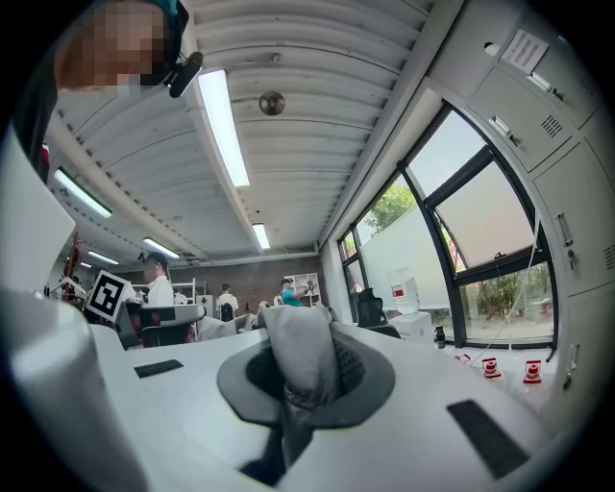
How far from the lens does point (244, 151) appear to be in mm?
1622

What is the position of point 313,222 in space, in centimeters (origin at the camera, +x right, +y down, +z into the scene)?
(8.9, -69.6, 379.6)

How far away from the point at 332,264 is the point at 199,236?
3.907 meters

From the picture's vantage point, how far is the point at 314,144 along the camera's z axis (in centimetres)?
171.9

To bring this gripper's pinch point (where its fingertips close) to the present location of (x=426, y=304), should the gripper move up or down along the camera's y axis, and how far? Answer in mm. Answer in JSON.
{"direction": "down", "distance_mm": 713}

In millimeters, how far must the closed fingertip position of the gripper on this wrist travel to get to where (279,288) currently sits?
5067

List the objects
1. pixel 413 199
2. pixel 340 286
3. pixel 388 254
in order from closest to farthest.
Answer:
pixel 413 199, pixel 388 254, pixel 340 286

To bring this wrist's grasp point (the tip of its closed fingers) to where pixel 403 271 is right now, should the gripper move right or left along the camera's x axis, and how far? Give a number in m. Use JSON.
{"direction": "right", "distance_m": 0.944}

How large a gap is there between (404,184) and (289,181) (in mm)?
1796

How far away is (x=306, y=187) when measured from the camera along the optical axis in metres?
2.520

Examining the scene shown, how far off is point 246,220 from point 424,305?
11.312ft

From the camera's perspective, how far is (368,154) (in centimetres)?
176.3

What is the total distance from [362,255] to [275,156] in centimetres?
254.2

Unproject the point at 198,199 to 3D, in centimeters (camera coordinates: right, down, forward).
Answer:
(-206.5, -91.2, 221.6)

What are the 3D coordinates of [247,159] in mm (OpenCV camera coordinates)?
(-877, -1251, 1743)

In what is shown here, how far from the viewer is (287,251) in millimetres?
5246

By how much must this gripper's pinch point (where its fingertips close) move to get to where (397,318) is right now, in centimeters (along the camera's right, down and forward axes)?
(91.9, 68.0, 120.1)

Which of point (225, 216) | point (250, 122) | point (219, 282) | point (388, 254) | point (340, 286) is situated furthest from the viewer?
point (219, 282)

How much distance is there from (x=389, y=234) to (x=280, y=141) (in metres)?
2.169

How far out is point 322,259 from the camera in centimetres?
526.8

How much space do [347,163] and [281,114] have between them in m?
1.247

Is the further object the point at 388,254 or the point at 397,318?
the point at 388,254

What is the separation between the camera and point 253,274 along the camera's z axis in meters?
4.868

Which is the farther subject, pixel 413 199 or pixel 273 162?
pixel 273 162

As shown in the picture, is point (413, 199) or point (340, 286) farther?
point (340, 286)

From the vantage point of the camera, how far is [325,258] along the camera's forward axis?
191.91 inches

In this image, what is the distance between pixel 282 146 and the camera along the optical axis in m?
1.673
